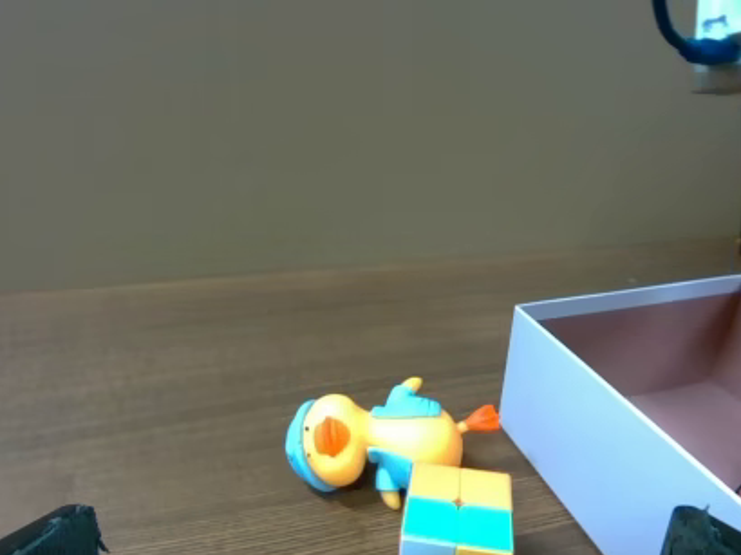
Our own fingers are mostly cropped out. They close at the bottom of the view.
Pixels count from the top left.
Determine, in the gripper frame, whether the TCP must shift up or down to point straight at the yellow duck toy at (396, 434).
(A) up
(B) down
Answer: (B) down
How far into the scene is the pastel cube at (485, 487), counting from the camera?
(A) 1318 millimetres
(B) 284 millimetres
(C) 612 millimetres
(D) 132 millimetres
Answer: (B) 284 millimetres
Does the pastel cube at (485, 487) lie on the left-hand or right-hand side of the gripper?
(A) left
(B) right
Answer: (B) right
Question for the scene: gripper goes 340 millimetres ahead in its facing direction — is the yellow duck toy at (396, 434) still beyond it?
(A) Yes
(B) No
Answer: (B) No
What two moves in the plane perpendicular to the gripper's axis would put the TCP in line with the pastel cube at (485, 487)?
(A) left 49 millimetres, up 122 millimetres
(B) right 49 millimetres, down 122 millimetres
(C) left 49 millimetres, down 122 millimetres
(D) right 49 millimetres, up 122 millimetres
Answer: (B) right 49 millimetres, down 122 millimetres
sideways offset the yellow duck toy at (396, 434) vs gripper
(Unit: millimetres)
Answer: right 7 millimetres
